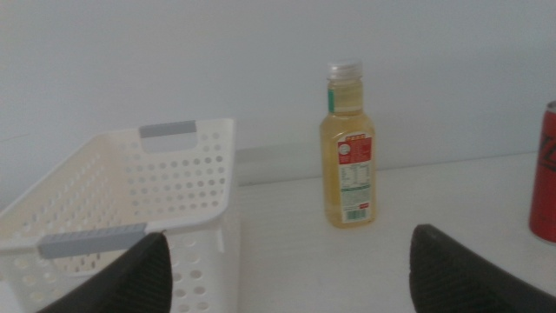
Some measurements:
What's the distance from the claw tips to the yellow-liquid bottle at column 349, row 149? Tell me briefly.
Measured from the fingertips, the yellow-liquid bottle at column 349, row 149 is 33.6 cm away.
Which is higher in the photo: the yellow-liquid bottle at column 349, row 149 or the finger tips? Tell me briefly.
In the photo, the yellow-liquid bottle at column 349, row 149 appears higher than the finger tips.
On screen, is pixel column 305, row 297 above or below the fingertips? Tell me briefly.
Pixel column 305, row 297 appears below the fingertips in the picture.
